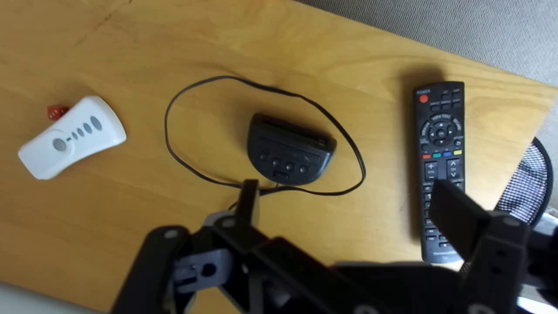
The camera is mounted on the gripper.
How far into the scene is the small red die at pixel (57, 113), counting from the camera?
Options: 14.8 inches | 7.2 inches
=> 14.8 inches
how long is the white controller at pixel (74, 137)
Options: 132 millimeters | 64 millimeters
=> 132 millimeters
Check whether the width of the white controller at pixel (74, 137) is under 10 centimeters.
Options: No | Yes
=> Yes
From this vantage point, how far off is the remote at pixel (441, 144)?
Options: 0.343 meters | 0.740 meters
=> 0.343 meters
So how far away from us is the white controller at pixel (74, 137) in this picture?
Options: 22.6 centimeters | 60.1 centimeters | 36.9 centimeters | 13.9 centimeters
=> 36.9 centimeters
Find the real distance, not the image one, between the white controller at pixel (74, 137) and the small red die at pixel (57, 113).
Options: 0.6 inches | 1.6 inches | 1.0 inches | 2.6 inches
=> 1.6 inches
